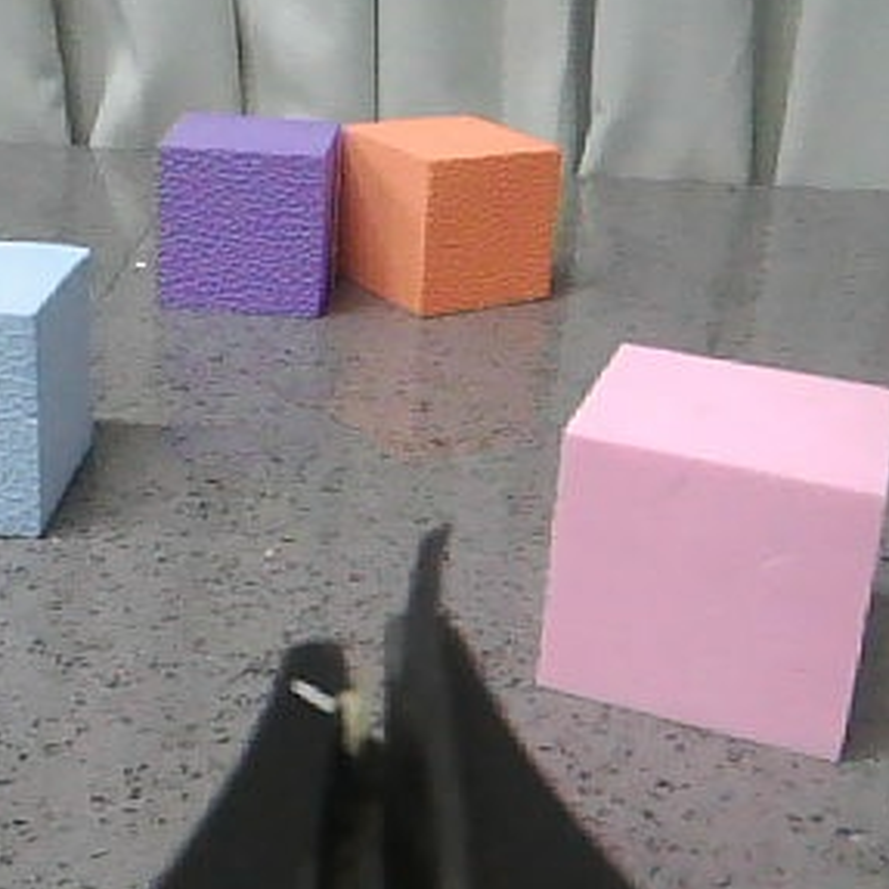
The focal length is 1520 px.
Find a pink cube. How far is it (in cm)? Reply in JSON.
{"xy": [720, 546], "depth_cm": 30.0}
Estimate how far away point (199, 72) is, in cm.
77.3
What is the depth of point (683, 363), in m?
0.346
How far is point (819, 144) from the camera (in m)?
0.767
